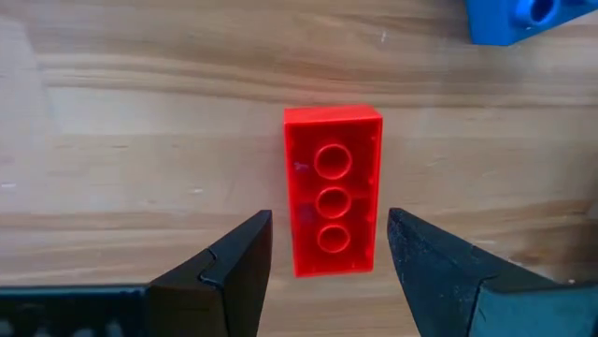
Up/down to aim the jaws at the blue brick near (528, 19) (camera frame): up
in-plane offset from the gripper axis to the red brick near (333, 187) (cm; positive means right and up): (-0.1, 1.2)
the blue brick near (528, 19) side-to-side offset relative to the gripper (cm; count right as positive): 5.6
